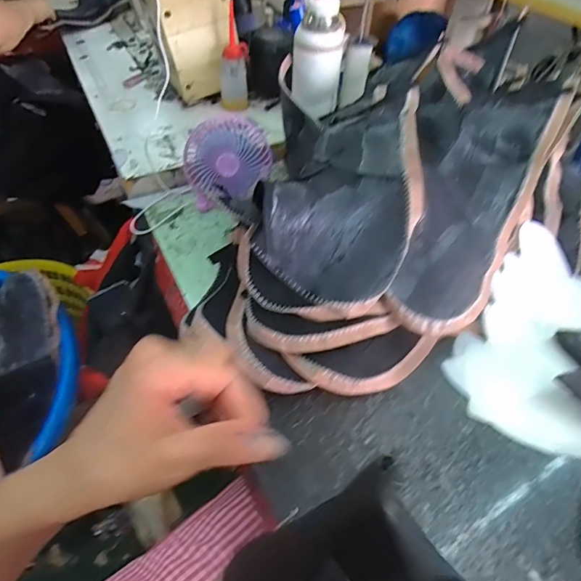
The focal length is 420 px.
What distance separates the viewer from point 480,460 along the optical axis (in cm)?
41.0

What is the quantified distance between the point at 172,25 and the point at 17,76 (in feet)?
1.842

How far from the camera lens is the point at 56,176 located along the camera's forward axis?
1.089 m

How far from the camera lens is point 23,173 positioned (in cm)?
102.1

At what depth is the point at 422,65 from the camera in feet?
2.567

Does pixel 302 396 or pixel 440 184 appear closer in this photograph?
pixel 302 396

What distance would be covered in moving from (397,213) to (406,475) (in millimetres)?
261

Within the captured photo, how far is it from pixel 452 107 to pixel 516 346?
14.01 inches

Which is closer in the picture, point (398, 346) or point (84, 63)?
point (398, 346)

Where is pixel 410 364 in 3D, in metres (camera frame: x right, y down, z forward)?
(0.132, 0.081, 0.466)

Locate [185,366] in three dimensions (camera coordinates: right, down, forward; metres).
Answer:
(-0.051, 0.037, 0.208)

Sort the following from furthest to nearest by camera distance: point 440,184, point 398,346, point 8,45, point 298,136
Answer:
point 8,45
point 298,136
point 440,184
point 398,346

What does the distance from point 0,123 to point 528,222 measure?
3.462ft

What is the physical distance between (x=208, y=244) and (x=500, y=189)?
0.405m

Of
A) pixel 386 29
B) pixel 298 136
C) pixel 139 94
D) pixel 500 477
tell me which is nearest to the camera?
pixel 500 477

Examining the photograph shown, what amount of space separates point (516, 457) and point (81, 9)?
4.392 feet

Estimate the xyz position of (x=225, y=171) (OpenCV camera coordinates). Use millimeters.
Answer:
(-97, -178, 635)

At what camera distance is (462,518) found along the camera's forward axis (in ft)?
1.235

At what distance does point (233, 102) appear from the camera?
33.40 inches

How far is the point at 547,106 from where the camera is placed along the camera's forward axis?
0.577 m

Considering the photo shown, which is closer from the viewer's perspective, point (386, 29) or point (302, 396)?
point (302, 396)

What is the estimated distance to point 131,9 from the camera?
1.109 metres

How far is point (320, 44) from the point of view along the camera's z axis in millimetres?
690
